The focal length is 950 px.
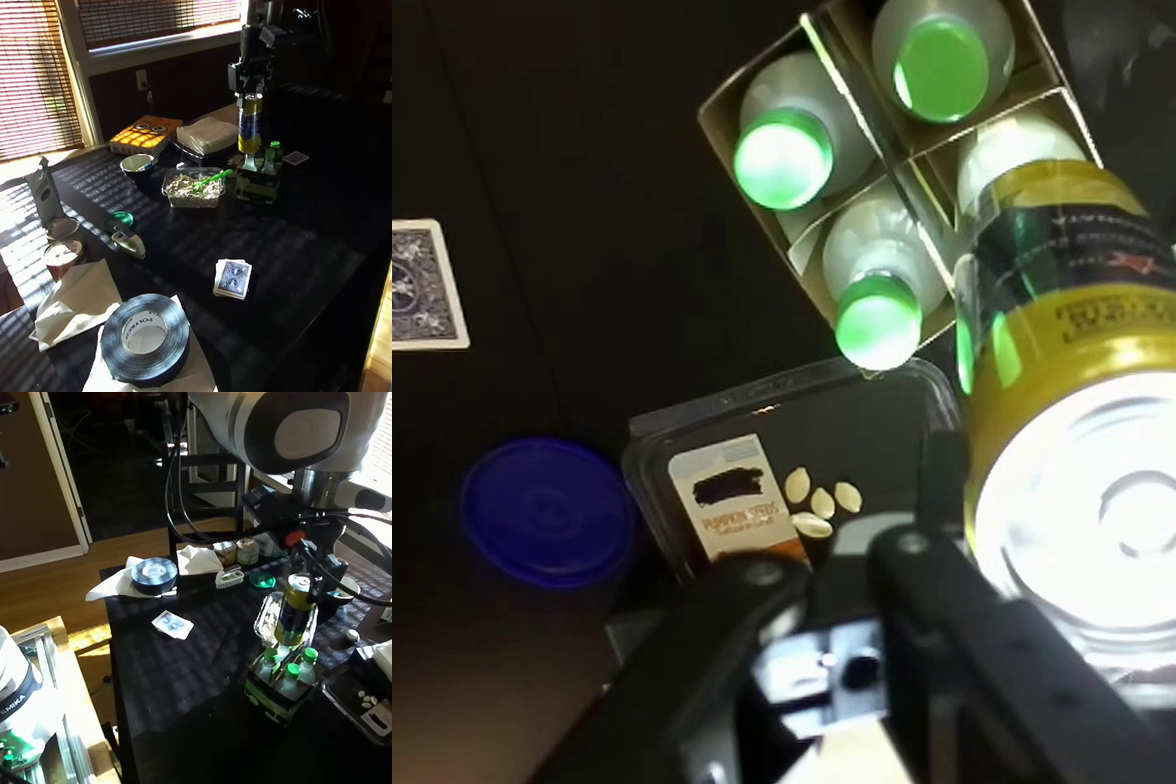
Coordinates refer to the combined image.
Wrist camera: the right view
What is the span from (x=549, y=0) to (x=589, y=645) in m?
0.34

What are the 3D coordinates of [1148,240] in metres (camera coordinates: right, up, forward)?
(0.072, 0.030, 0.180)

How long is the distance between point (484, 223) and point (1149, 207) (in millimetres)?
312

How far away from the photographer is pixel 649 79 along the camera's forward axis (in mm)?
436

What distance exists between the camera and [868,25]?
31.6 centimetres

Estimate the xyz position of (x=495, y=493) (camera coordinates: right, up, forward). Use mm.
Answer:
(-148, -53, 536)

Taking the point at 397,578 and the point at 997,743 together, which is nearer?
the point at 997,743

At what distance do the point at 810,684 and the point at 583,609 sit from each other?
0.47 m

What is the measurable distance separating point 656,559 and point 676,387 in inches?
4.08

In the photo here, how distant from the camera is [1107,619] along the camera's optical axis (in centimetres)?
14.7

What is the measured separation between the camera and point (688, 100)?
1.433 ft

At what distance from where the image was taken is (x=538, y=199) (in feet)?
1.54

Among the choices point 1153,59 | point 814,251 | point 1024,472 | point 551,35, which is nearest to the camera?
point 1024,472

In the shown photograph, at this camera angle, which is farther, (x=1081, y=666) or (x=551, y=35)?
(x=551, y=35)

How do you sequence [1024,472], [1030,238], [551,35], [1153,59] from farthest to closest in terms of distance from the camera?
[551,35] → [1153,59] → [1030,238] → [1024,472]

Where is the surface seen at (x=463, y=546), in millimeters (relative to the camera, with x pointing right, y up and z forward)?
(-170, -84, 560)

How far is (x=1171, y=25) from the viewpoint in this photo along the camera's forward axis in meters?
0.38

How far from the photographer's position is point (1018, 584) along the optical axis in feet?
0.47

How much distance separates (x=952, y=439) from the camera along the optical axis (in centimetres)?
15.7

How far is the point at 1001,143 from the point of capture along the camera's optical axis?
31.8cm

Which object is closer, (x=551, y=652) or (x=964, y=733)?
(x=964, y=733)

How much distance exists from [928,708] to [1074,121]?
10.15 inches

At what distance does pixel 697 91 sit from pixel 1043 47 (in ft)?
0.61
